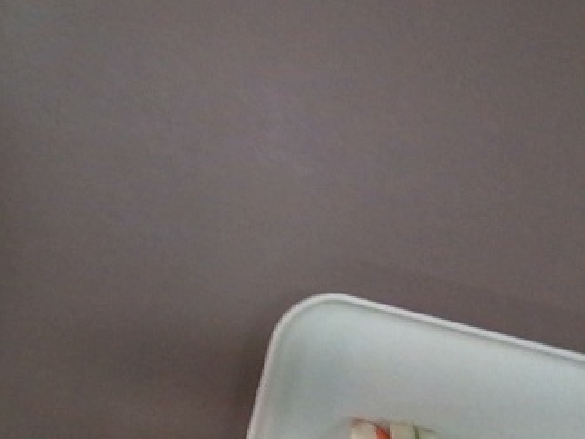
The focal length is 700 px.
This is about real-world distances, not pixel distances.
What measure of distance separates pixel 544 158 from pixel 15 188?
11.19 inches

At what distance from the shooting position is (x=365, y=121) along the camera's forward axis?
37.7 centimetres

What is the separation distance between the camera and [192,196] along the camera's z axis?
1.240ft

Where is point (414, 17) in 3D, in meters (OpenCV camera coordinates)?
(0.064, -0.106, 0.378)

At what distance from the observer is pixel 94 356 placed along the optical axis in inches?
14.82

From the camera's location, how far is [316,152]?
377mm

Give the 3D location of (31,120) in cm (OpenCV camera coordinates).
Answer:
(-14.3, -5.4, 38.0)

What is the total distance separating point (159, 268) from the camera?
0.38 metres

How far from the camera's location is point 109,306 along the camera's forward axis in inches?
14.84

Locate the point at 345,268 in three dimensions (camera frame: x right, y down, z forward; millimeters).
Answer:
(28, 26, 375)

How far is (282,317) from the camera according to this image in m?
0.38

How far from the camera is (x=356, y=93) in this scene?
14.87 inches

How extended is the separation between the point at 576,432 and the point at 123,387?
0.24 meters

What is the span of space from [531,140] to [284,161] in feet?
0.43

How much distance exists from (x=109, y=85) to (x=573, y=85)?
0.24m

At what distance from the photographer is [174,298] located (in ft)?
1.24

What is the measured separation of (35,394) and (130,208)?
116 millimetres

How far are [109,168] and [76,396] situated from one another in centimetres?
12.6
